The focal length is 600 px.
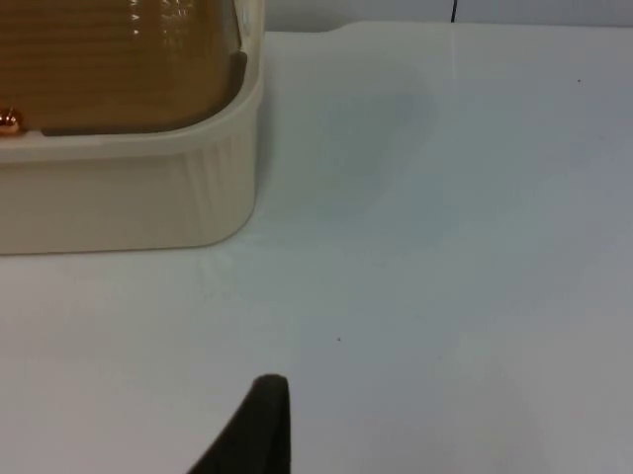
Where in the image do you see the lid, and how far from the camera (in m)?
(119, 69), 0.386 m

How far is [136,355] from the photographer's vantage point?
44.0 centimetres

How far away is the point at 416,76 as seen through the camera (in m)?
0.653

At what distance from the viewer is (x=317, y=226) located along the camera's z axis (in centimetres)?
51.7

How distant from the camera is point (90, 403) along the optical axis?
16.42 inches

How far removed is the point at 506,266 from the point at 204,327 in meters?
0.244

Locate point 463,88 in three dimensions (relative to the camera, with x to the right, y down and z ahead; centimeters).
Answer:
(15.6, -17.5, 63.8)

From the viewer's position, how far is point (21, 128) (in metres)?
0.391

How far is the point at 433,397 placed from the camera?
1.362 feet

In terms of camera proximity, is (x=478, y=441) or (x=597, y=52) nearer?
(x=478, y=441)

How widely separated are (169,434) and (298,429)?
0.279 ft

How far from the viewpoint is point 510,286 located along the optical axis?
1.551ft

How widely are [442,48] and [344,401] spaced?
0.448m

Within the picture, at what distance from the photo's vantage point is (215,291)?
18.71 inches

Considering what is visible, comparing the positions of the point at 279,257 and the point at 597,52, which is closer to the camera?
the point at 279,257

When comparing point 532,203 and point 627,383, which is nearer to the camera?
point 627,383

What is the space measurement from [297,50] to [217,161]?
12.42 inches

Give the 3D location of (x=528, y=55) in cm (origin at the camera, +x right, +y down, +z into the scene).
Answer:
(23.6, -22.0, 67.2)
